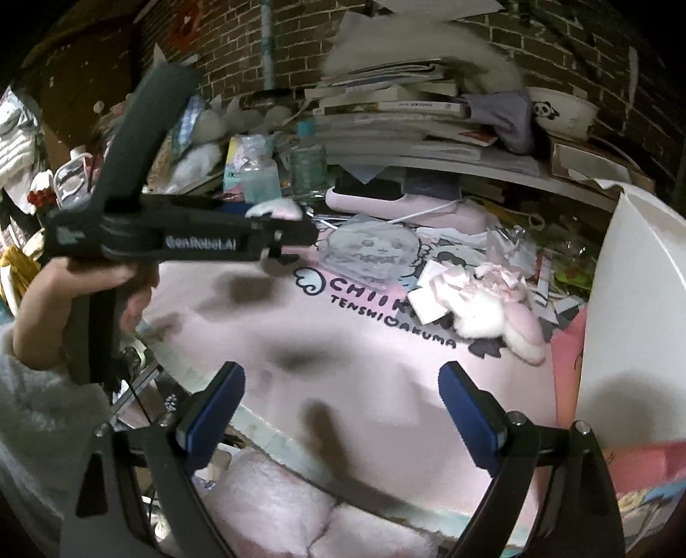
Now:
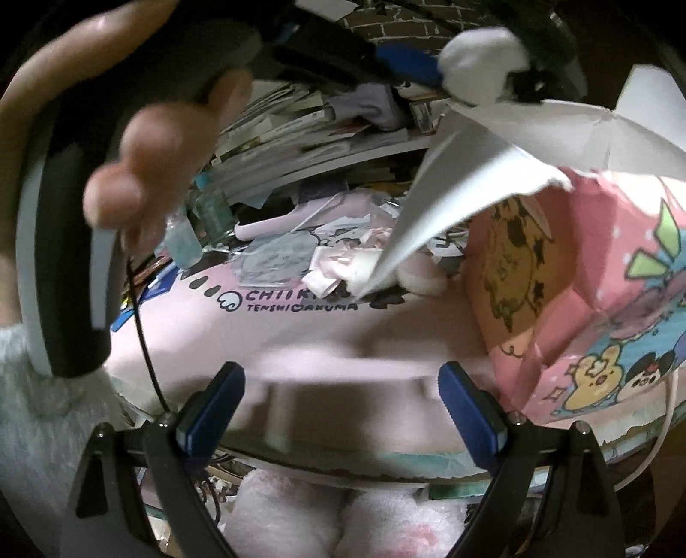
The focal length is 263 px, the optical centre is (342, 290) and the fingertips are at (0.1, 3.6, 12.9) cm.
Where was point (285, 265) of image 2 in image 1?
[380, 261]
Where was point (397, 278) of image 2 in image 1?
[503, 330]
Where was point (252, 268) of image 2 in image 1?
[340, 248]
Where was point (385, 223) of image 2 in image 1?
[502, 260]
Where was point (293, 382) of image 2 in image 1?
[357, 407]
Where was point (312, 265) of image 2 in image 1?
[423, 281]
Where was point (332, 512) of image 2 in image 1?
[324, 508]
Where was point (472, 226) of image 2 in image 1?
[582, 303]
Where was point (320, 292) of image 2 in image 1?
[427, 317]
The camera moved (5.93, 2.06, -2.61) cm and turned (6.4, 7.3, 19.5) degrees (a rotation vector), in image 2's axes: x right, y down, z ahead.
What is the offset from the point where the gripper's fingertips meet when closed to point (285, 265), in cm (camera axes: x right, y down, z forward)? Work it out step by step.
Match in image 1: (380, 261)
Lens distortion: small
With the camera's turn undone = (380, 261) rotated by (-6.4, -7.3, -19.5) degrees = (340, 285)
Disparity in x = 340 - 285 = 55 px
Pixels from centre = 340 - 342 = -2 px
Depth = (focal length * move right - pixels from centre * move ahead) / disparity = (263 * 5.93 - (-2) * (-2.61)) / 55 = (1559.59 - 5.22) / 55 = 1554.37 / 55 = 28.3 cm
Right of the camera: about -6.3 cm
Down from the camera: about -2.7 cm
From the fingertips = (right, down, depth) - fingertips = (-6.3, -2.7, 28.3) - (0.1, 3.6, 12.9) = (-6.4, -6.3, 15.4) cm
Between the fingers? no
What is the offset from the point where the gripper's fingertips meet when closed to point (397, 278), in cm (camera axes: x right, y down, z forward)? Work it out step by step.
Match in image 1: (503, 330)
Lens distortion: too large to triangulate
Estimated depth: about 19.8 cm
Right of the camera = (x - centre x) * depth / focal length = (397 - 342) * 19.8 / 263 = 4.1 cm
Down from the camera = (y - centre y) * depth / focal length = (278 - 290) * 19.8 / 263 = -0.9 cm
From the fingertips = (right, down, depth) - fingertips = (4.1, -0.9, 19.8) - (0.1, 3.6, 12.9) = (4.0, -4.5, 6.9) cm
Between the fingers? no
